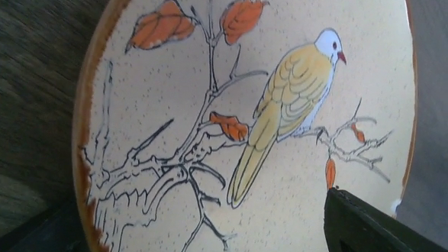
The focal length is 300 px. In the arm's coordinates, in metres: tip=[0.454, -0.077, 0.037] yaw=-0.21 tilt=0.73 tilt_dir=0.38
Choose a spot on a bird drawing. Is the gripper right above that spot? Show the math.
Bird drawing: at (297, 84)
Going straight down, the gripper lands at: (187, 197)
Gap right in the picture ~ 0.062 m
Gap up in the picture ~ 0.039 m
Picture right, in the arm's axes = (cos(yaw), sin(yaw)) = (cos(-0.21), sin(-0.21)) = (0.978, -0.208)
Picture up, in the arm's axes = (-sin(yaw), cos(yaw)) = (0.208, 0.978)
Move = gap right * picture right + gap up * picture up = 0.062 * (0.978, -0.208) + 0.039 * (0.208, 0.978) = (0.069, 0.025) m
New position = tip + move = (0.454, -0.077) + (0.069, 0.025) = (0.523, -0.052) m
Distance to move = sqrt(0.069**2 + 0.025**2) = 0.073 m
Lined up (within 0.02 m)? 0.073 >= 0.02, so no
